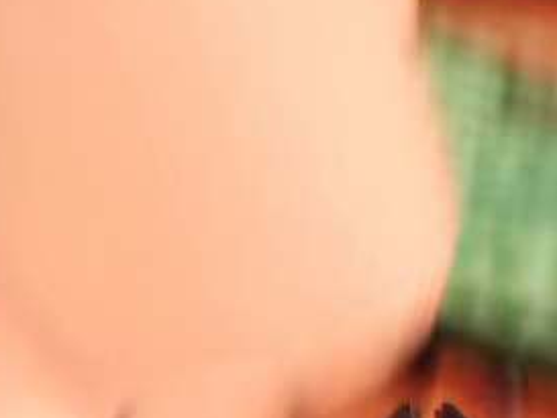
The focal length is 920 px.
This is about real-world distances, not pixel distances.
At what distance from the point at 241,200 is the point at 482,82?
0.22 meters

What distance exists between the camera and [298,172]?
0.19m

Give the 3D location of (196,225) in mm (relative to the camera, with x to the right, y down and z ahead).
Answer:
(-16, 3, 193)

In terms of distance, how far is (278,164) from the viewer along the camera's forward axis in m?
0.19

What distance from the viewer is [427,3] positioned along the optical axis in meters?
0.47

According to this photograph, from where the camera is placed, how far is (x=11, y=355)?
1.155 ft

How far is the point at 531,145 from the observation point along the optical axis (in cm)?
34.8

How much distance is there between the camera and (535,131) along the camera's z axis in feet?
1.17

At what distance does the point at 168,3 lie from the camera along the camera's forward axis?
0.17 m

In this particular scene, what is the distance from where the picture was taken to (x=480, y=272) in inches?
11.04

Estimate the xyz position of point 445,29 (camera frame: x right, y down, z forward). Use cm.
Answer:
(7.5, -8.1, 41.2)

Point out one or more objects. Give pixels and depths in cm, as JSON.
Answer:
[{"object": "roll", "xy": [94, 49], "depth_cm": 16.9}]
